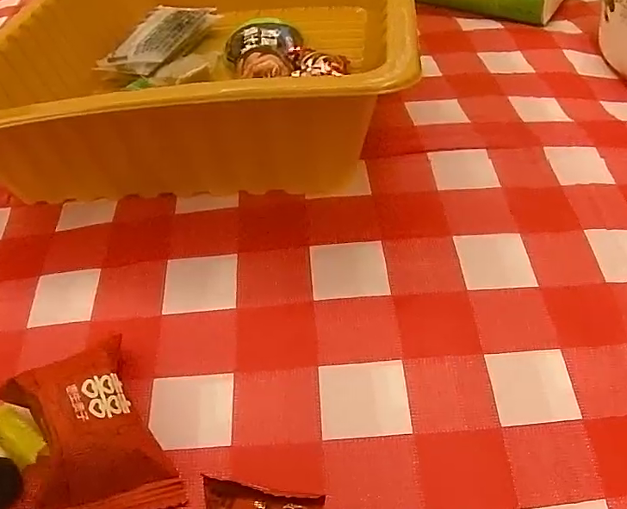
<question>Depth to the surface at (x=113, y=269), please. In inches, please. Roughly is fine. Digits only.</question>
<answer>10</answer>
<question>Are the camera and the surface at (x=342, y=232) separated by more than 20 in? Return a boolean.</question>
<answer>false</answer>
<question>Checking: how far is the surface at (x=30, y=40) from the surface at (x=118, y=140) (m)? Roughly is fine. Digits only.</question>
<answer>0.13</answer>
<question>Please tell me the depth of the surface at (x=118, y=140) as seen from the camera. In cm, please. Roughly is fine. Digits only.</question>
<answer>25</answer>
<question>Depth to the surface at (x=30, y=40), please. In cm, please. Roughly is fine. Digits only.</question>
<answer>32</answer>
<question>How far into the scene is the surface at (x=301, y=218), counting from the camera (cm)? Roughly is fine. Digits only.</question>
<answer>26</answer>
